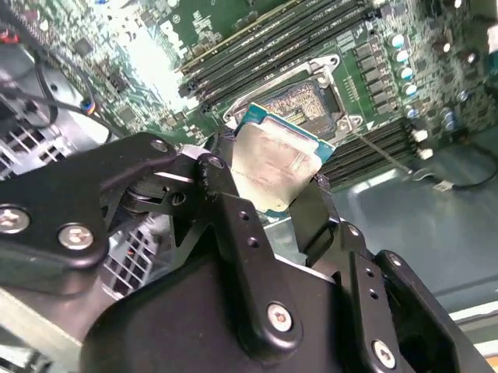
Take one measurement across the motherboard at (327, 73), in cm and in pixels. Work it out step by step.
Real size ≈ 31.6 cm
Endpoints: (86, 73), (488, 73)
Size in the image = 488 − 86 = 402 px
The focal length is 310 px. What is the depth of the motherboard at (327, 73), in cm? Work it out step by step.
Depth = focal length × real size ÷ size in the image = 310 × 31.6 ÷ 402 = 24.4 cm
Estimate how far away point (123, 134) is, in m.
0.27
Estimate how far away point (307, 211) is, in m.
0.14
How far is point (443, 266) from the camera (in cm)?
20.4
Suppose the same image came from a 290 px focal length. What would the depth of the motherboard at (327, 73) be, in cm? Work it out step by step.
Depth = focal length × real size ÷ size in the image = 290 × 31.6 ÷ 402 = 22.8 cm
